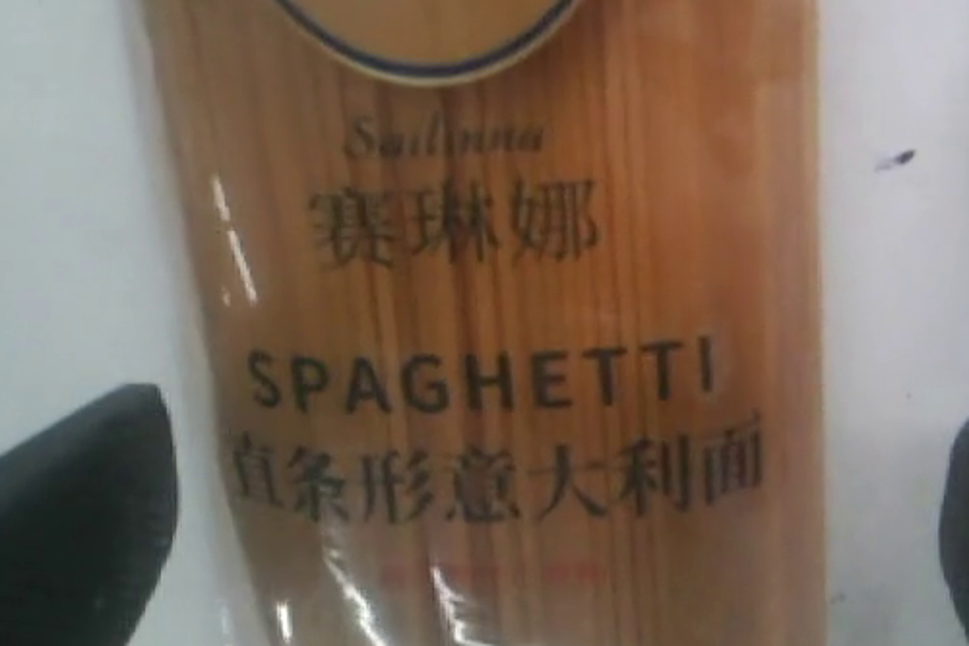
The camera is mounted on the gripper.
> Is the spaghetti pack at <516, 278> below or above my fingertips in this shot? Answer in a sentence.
In the shot, the spaghetti pack at <516, 278> is above the fingertips.
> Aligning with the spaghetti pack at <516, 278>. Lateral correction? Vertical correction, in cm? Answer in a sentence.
I'd say 0.6 centimeters to the left and 2.6 centimeters up.
